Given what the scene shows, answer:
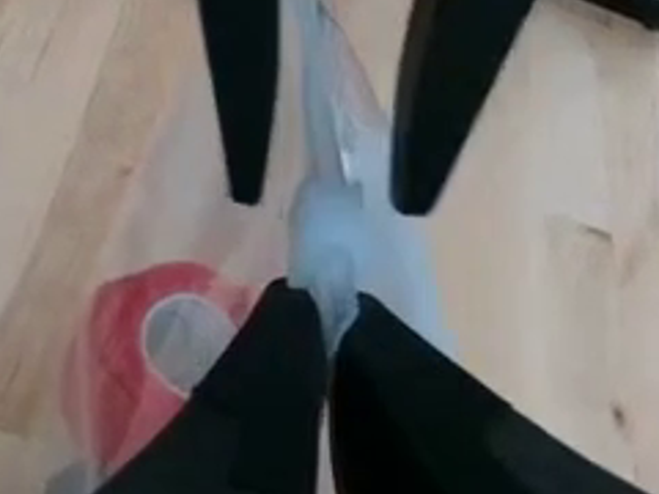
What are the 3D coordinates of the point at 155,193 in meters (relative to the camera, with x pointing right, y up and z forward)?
(-0.074, 0.023, 0.367)

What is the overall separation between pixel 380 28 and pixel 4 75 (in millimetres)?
201

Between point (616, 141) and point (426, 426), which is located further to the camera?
point (616, 141)

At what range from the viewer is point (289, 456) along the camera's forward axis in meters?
0.066

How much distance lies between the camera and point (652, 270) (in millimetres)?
464

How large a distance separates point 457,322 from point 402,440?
1.078ft

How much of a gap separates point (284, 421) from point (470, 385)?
0.019 m

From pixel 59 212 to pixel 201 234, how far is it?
0.059m

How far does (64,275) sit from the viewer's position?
0.335 metres

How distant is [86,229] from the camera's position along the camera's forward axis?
13.67 inches

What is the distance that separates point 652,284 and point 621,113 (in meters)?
0.108

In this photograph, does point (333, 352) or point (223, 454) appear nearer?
point (223, 454)

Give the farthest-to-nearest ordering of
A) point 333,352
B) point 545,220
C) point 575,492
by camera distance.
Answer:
point 545,220 > point 333,352 > point 575,492

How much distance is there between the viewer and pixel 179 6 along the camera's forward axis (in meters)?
0.420

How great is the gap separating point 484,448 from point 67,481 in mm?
262

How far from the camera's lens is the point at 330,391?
0.307ft

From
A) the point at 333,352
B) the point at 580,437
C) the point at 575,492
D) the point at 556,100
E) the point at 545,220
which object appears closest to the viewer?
the point at 575,492

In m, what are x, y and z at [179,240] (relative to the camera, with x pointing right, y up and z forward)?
(-0.062, 0.003, 0.362)

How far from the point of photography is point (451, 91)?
103 mm

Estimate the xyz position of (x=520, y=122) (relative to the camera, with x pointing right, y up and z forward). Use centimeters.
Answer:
(9.9, 6.7, 47.7)

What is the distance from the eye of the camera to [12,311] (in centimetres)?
32.0

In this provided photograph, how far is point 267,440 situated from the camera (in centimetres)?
6.8

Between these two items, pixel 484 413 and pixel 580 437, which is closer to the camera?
pixel 484 413
